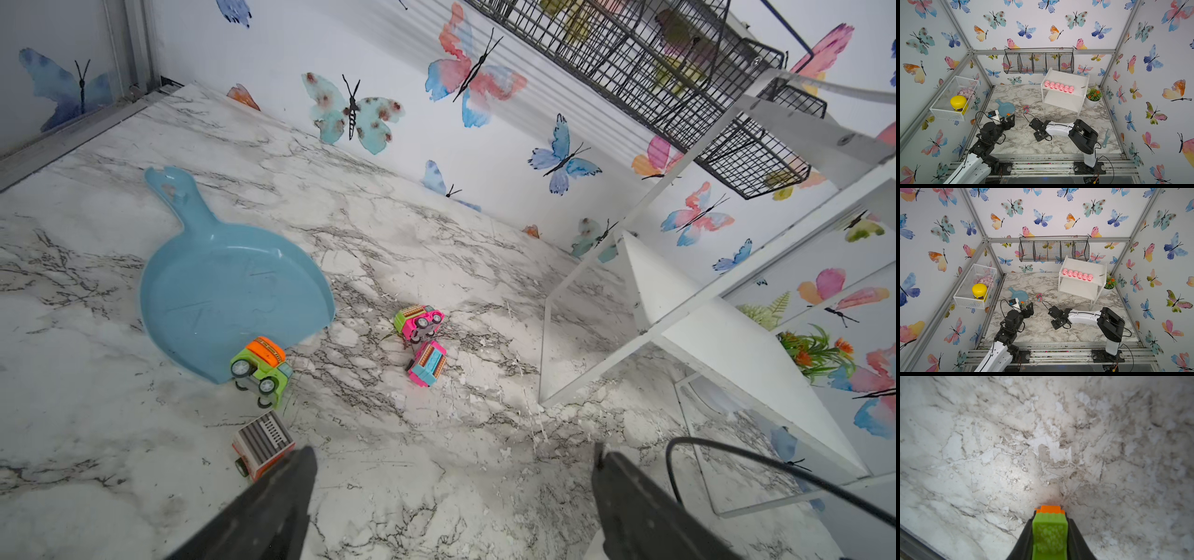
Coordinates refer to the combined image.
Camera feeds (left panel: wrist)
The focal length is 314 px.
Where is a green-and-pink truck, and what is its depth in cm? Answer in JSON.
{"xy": [418, 322], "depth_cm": 34.1}
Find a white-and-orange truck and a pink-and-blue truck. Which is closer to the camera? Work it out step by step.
White-and-orange truck: at (262, 444), depth ≈ 20.8 cm
Pink-and-blue truck: at (426, 363), depth ≈ 30.8 cm
Depths: 20.8 < 30.8
Answer: white-and-orange truck
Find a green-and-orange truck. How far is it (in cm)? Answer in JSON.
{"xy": [258, 371], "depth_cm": 24.0}
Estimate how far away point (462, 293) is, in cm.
45.0
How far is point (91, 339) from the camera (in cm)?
22.7
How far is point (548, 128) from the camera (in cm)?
52.3
